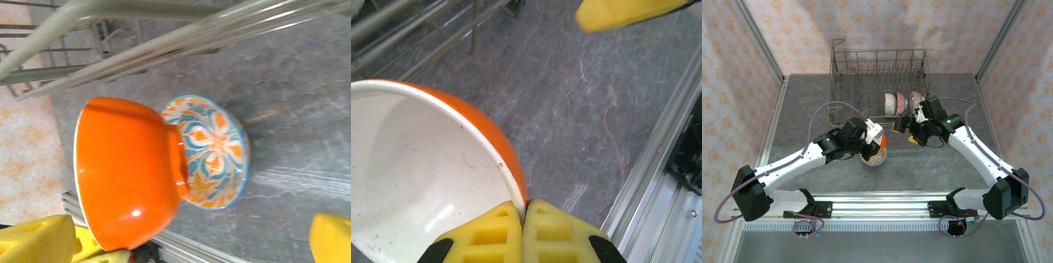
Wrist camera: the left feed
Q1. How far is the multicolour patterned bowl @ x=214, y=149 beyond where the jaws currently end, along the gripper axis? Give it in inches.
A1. 7.7 inches

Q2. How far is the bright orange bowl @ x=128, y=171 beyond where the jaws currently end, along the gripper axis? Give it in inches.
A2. 2.2 inches

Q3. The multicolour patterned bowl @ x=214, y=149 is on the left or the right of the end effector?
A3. right

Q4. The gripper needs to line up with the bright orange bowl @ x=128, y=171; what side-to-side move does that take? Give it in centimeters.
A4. left: 3.7 centimeters

